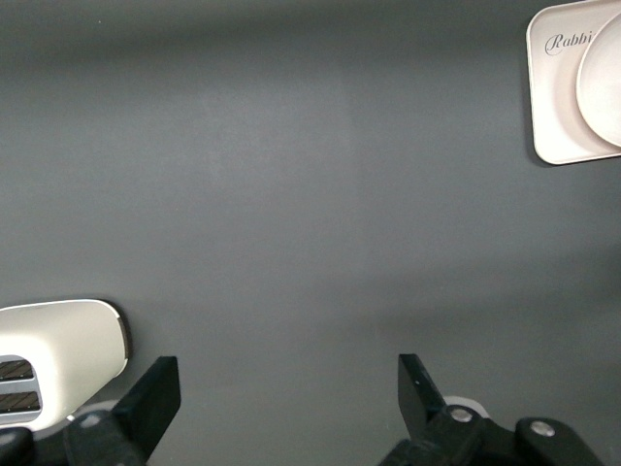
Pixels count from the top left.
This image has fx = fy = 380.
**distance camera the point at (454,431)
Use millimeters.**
98 mm.

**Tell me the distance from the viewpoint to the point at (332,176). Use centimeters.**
57.4 cm.

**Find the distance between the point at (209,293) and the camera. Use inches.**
23.7 in.

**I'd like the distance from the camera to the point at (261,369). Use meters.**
0.615 m.

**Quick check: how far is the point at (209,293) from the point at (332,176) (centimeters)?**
27.0 cm.

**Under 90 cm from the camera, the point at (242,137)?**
Yes.

